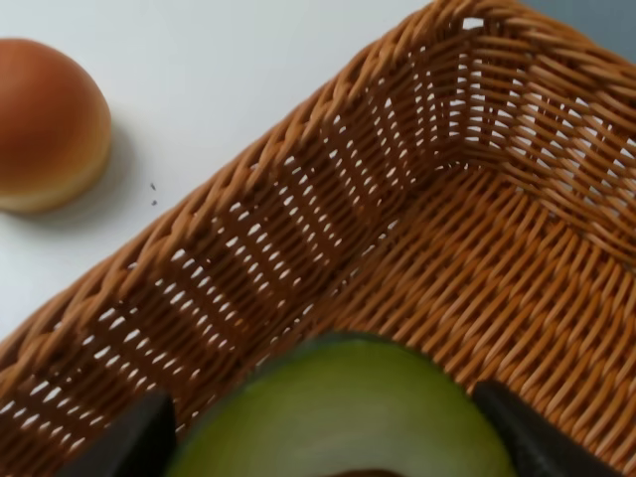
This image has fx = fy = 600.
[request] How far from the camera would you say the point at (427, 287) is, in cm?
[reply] 23
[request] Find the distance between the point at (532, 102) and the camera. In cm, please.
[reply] 23
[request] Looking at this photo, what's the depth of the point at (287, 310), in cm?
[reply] 22
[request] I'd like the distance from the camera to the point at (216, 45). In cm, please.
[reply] 29
